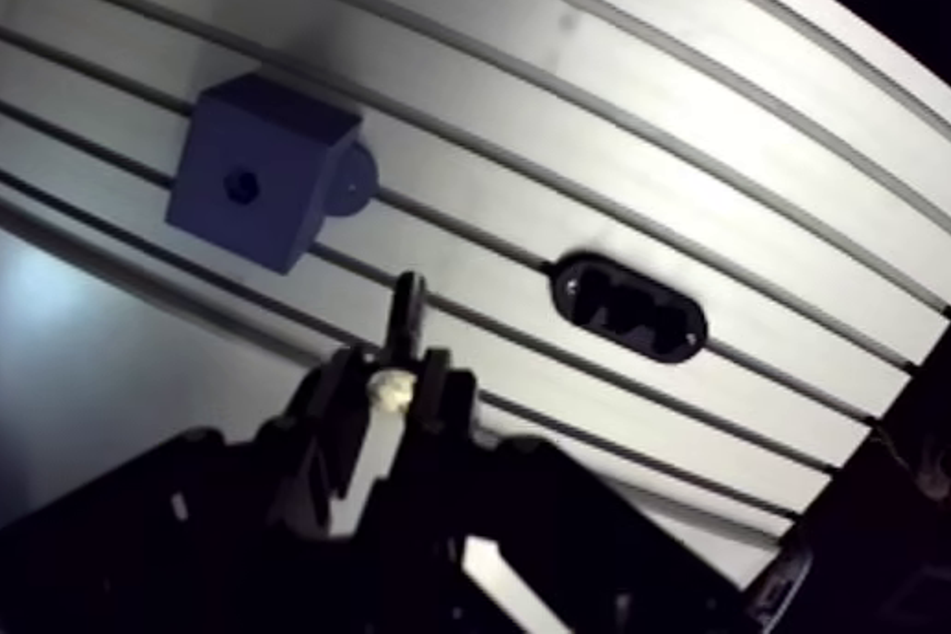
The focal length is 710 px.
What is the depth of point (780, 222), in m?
0.411
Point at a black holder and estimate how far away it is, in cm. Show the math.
Location: (631, 306)
Opposite edges: (547, 269), (705, 345)
Size in pixels = sqrt((705 - 547)**2 + (345 - 269)**2) = 175 px
Actual size ~ 10.7 cm
Depth = focal length * actual size / size in pixels = 710 * 10.7 / 175 = 43.4 cm
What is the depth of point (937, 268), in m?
0.420
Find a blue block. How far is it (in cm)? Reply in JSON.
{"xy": [258, 172], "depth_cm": 33.4}
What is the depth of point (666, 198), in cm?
40.8
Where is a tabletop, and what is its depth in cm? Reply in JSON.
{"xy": [795, 181], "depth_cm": 39.8}
